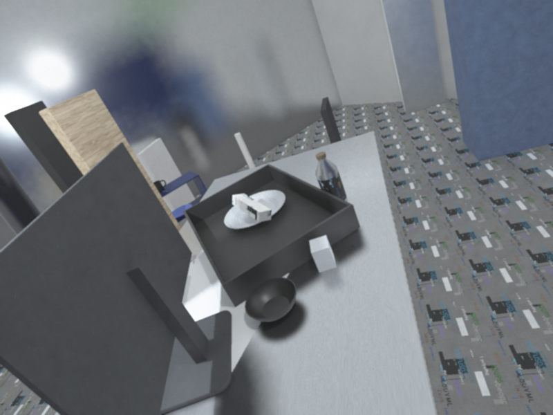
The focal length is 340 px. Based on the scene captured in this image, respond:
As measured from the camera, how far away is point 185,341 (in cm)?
71.0

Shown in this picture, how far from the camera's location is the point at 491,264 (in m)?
1.747

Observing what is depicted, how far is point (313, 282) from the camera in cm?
83.5

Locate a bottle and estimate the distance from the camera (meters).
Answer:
(329, 177), 1.028 meters

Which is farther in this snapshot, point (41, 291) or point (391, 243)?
point (391, 243)

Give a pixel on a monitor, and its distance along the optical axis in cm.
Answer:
[108, 303], 54.4 cm

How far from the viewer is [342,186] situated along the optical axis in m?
1.064

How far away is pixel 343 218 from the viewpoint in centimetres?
92.0

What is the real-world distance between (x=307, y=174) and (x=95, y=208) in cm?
90.5

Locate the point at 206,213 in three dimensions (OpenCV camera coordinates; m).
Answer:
(-0.283, 0.024, 1.387)

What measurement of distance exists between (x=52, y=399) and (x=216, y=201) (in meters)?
1.031

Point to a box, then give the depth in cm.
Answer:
(251, 207), 113.6 cm

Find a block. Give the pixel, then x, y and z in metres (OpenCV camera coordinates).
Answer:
(322, 254), at (0.111, 0.113, 0.832)

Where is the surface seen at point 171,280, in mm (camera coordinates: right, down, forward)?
(-241, 167, 786)

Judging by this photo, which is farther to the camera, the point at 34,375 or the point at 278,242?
the point at 278,242

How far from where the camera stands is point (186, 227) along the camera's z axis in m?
1.398

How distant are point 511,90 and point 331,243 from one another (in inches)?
84.24

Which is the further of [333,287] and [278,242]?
[278,242]

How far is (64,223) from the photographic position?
51.9 cm

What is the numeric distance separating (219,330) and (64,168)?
6.364 feet

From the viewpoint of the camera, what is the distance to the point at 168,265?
80.3 cm
